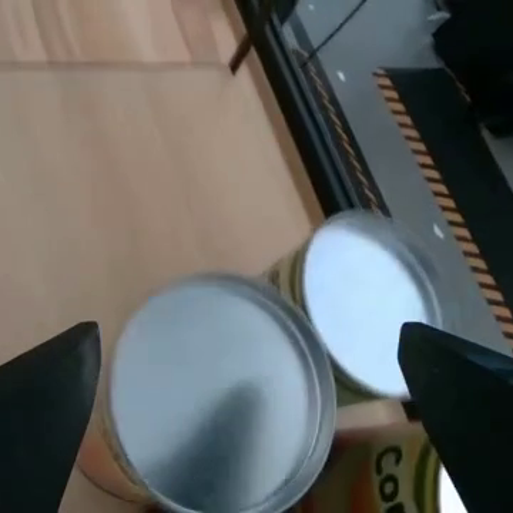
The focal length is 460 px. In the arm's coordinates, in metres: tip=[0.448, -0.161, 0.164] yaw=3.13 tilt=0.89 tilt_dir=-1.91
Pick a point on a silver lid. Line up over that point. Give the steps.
Silver lid: at (221, 391)
Going straight down, the gripper lands at: (216, 363)
Gap right in the image ≈ 0.002 m
Gap up in the image ≈ -0.008 m
Image right, in the arm's axes = (cos(yaw), sin(yaw)) = (cos(3.13), sin(3.13)) = (-1.000, 0.012)
Image up, in the arm's axes = (-sin(yaw), cos(yaw)) = (-0.012, -1.000)
Move = gap right × image right + gap up × image up = 0.002 × (-1.000, 0.012) + (-0.008) × (-0.012, -1.000) = (-0.002, 0.008) m
Target = tip + move = (0.448, -0.161) + (-0.002, 0.008) = (0.446, -0.153) m
Length of the move = √((-0.002)² + 0.008²) = 0.008 m
Lined up before moving (within 0.02 m)? 0.008 < 0.02, so yes
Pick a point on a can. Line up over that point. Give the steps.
Can: at (356, 277)
Going straight down, the gripper lands at: (216, 363)
Gap right in the image ≈ 0.057 m
Gap up in the image ≈ 0.038 m
Image right, in the arm's axes = (cos(yaw), sin(yaw)) = (cos(3.13), sin(3.13)) = (-1.000, 0.012)
Image up, in the arm's axes = (-sin(yaw), cos(yaw)) = (-0.012, -1.000)
Move = gap right × image right + gap up × image up = 0.057 × (-1.000, 0.012) + 0.038 × (-0.012, -1.000) = (-0.057, -0.037) m
Target = tip + move = (0.448, -0.161) + (-0.057, -0.037) = (0.391, -0.198) m
Length of the move = √((-0.057)² + (-0.037)²) = 0.068 m
Lined up before moving (within 0.02 m)? 0.068 ≥ 0.02, so no
